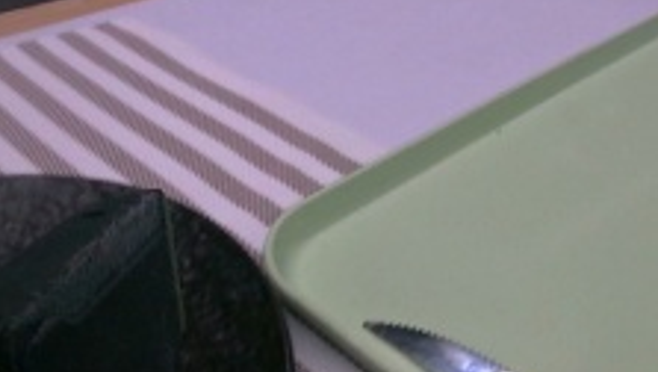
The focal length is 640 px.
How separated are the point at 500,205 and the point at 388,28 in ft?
0.667

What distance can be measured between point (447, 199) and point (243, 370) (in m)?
0.119

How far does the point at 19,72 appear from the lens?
0.376 m

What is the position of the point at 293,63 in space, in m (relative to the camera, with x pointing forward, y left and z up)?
(0.380, 0.019, 0.069)

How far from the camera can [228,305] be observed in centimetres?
19.3

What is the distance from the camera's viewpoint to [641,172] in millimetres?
269

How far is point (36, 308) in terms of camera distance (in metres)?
0.066

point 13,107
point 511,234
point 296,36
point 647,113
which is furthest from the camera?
point 296,36

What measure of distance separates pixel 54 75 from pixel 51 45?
0.134 ft

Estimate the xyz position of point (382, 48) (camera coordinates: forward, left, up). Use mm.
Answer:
(394, -33, 82)

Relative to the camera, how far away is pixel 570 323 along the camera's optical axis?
19.9 cm

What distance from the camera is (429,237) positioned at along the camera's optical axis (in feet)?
0.782

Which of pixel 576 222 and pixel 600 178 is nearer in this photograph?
pixel 576 222

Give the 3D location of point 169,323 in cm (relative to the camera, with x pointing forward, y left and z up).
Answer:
(9.0, 2.2, -1.9)

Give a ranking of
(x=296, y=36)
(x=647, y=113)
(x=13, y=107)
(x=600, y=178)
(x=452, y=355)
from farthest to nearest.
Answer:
(x=296, y=36) → (x=13, y=107) → (x=647, y=113) → (x=600, y=178) → (x=452, y=355)

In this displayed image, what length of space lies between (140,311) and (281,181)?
198mm

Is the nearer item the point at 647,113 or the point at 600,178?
the point at 600,178

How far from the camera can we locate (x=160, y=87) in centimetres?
35.7

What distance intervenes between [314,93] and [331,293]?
0.156 metres

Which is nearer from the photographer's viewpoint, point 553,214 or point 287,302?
point 287,302

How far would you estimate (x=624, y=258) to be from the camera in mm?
224

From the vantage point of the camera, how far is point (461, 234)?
0.239m

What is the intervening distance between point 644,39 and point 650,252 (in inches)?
7.99
